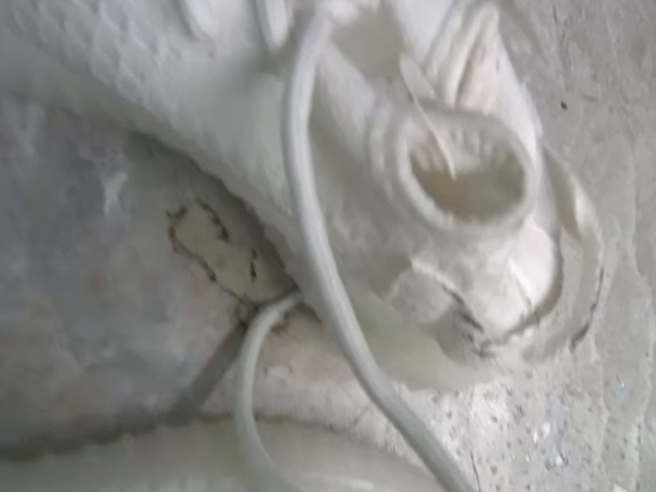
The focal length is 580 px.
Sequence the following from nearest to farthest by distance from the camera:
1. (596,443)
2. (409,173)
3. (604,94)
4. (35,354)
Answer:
(409,173) < (35,354) < (596,443) < (604,94)

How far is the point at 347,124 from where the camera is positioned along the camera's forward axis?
0.119 m

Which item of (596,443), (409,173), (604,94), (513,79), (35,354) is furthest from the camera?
(604,94)

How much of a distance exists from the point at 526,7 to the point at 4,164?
0.599 ft

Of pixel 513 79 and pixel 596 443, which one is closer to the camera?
pixel 513 79

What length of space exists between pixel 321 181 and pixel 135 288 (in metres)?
0.072

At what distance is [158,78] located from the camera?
0.131 meters

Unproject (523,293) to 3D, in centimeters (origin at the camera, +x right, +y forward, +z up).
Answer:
(4.5, 12.6, -1.0)

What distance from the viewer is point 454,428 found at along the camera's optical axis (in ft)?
0.631

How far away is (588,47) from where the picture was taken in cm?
23.2

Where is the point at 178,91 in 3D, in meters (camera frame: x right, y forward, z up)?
(-0.029, 0.131, 0.029)

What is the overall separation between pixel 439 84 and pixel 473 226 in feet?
0.109

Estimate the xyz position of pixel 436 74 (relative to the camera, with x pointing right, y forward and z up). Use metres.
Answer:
(0.025, 0.127, 0.035)

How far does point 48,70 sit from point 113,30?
27 mm

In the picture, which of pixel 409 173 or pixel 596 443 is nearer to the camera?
pixel 409 173

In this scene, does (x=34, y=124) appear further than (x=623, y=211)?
No

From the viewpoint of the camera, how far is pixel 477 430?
7.66 inches

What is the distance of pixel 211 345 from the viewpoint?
0.177 meters

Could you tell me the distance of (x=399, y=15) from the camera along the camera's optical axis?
12.7 cm

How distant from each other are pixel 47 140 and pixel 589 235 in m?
0.143

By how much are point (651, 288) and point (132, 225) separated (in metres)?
0.196

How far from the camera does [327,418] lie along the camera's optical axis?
0.597 ft

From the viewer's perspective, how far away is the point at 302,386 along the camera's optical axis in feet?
0.594
